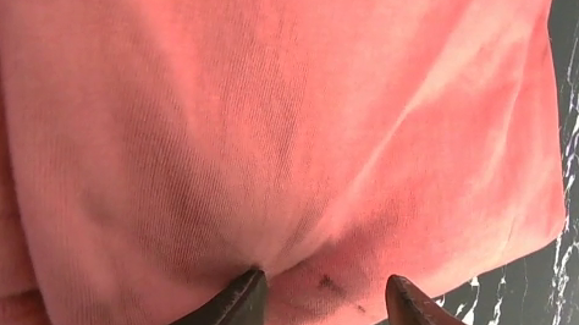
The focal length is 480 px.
Could you work out how far sideways the hand has to go to line up with the cloth at 178,108? Reply in plain English. Answer: Maybe 1.2 inches to the left.
